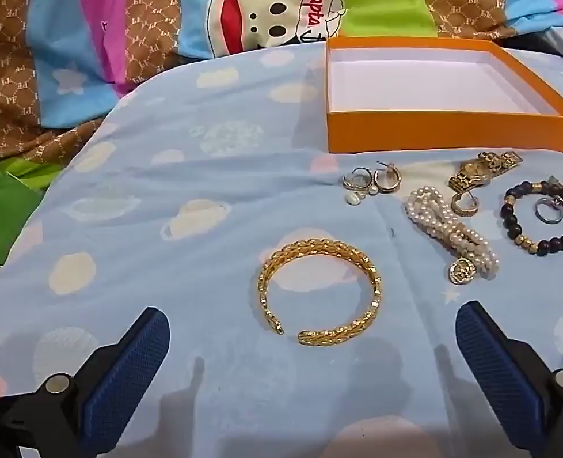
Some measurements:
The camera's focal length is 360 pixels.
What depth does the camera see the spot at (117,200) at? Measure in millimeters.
242
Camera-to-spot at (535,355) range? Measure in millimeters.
71
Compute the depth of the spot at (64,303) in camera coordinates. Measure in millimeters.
179
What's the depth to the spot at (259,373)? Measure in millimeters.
142
